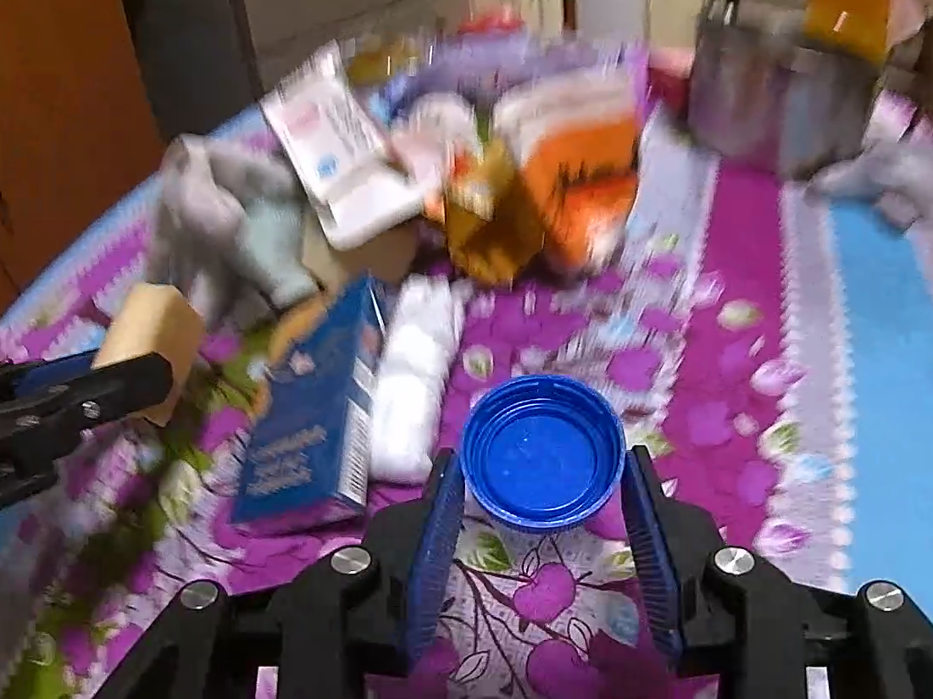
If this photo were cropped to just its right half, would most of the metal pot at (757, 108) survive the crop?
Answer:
yes
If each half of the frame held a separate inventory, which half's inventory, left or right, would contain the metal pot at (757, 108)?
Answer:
right
